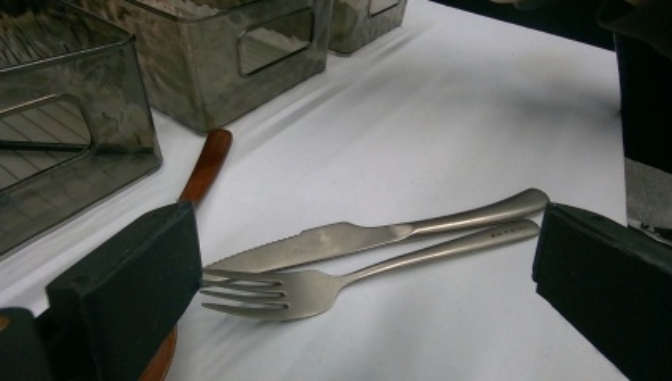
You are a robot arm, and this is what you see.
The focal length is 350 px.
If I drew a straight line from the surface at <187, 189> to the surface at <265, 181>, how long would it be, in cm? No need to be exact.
4 centimetres
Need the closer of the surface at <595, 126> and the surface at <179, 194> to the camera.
the surface at <179, 194>
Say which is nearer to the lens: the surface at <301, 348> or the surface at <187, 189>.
the surface at <301, 348>
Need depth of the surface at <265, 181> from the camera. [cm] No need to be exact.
21 centimetres
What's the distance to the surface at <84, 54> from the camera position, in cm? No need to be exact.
14 centimetres
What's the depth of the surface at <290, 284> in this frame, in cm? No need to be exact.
16 centimetres
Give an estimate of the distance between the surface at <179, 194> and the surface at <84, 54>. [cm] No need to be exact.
8 centimetres
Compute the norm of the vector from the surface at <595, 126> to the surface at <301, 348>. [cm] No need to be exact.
33 centimetres
